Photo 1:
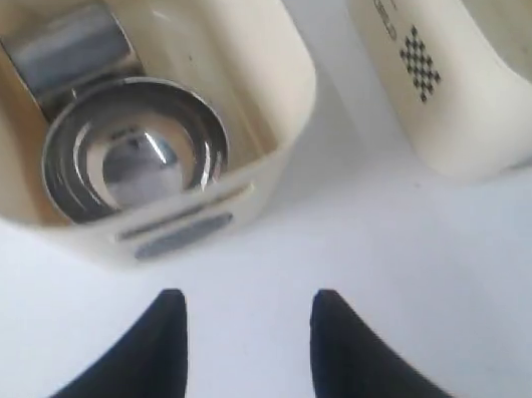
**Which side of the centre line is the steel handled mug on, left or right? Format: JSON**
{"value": "left"}

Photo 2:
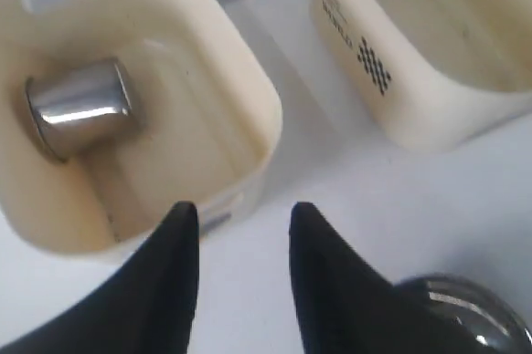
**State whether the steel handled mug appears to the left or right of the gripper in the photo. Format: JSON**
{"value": "left"}

